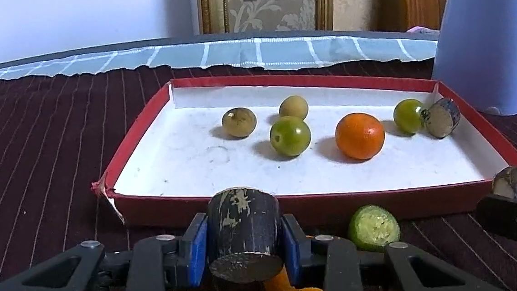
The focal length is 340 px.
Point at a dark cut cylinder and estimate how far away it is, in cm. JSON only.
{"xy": [243, 233], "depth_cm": 12.9}
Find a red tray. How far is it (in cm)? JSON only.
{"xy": [138, 137], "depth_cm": 27.8}
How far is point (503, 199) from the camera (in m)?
0.128
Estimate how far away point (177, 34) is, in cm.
95.3
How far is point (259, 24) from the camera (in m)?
0.927
